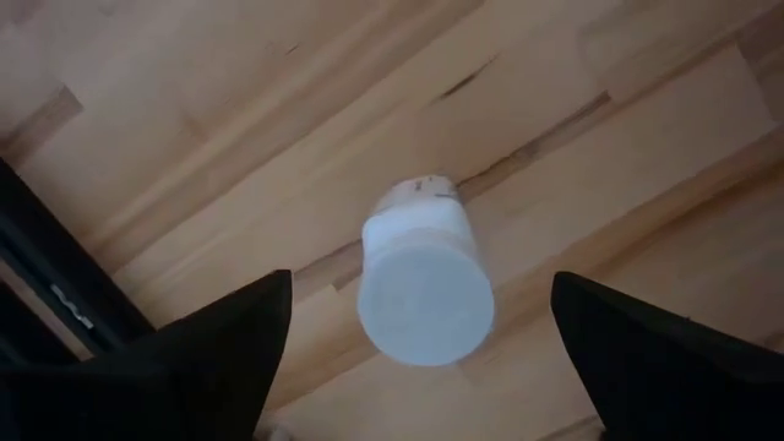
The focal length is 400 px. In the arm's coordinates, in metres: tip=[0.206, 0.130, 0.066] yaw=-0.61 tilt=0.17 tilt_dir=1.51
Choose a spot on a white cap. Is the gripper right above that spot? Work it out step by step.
White cap: at (426, 294)
Where the gripper would land: (431, 293)
Offset right in the image ≈ -0.001 m
Offset up in the image ≈ 0.000 m
Image right, in the arm's axes = (cos(yaw), sin(yaw)) = (cos(-0.61), sin(-0.61)) = (0.820, -0.573)
Image up, in the arm's axes = (-sin(yaw), cos(yaw)) = (0.573, 0.820)
Move = offset right * image right + offset up * image up = -0.001 * (0.820, -0.573) + 0.000 * (0.573, 0.820) = (-0.001, 0.001) m
Target = tip + move = (0.206, 0.130) + (-0.001, 0.001) = (0.205, 0.131) m
Length of the move = sqrt((-0.001)^2 + 0.001^2) = 0.001 m
Lined up (within 0.02 m)? 0.001 < 0.02, so yes
